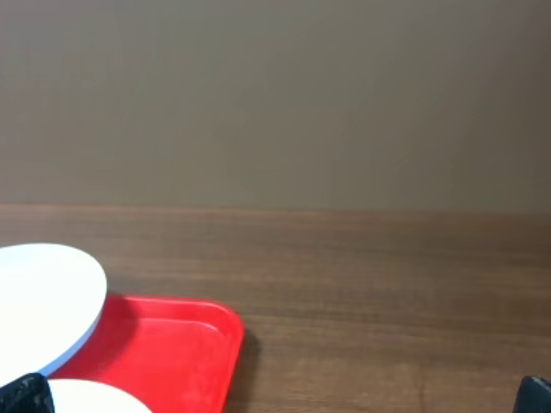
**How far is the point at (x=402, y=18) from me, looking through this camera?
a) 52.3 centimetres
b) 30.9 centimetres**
a) 52.3 centimetres

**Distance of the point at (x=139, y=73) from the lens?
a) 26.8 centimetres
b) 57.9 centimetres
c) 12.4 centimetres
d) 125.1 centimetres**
b) 57.9 centimetres

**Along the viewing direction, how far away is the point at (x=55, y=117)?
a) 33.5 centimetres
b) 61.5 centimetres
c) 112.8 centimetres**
b) 61.5 centimetres

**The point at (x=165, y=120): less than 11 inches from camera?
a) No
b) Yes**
a) No

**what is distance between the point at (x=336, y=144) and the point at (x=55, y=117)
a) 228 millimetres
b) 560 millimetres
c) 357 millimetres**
c) 357 millimetres

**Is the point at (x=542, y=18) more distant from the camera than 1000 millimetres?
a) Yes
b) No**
b) No

